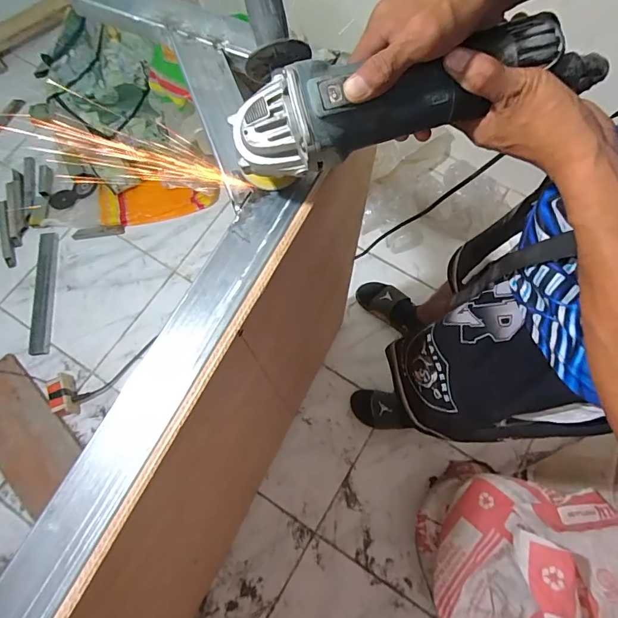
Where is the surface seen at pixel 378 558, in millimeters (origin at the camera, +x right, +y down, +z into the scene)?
(175, 630, 1027)

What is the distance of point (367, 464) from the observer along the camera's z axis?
3.617 ft

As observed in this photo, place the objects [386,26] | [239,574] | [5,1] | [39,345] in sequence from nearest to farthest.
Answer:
[386,26] → [239,574] → [39,345] → [5,1]

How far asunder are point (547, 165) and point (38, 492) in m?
1.351

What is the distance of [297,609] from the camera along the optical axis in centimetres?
99.7

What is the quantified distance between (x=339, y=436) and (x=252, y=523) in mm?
318

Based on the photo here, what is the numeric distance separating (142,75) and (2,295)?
787 millimetres

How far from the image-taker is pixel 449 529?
866 millimetres

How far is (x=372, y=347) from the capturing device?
118.2 centimetres

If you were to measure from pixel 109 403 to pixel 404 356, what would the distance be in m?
0.890

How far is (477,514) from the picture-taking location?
85.7 cm

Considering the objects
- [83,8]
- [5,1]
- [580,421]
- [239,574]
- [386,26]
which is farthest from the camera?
[5,1]

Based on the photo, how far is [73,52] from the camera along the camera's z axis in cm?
126.1

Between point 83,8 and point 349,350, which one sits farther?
point 349,350

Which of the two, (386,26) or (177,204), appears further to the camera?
(177,204)

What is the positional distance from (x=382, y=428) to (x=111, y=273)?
3.051 ft

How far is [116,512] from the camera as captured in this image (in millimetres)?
297

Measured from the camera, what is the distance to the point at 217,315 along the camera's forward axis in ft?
1.141

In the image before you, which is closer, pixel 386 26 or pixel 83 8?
pixel 386 26

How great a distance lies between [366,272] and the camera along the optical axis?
1241 millimetres

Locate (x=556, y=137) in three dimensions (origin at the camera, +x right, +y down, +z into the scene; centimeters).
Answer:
(17.3, -12.0, 28.3)

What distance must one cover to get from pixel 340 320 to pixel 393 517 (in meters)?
0.564

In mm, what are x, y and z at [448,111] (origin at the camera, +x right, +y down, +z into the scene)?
(107, -151, 311)
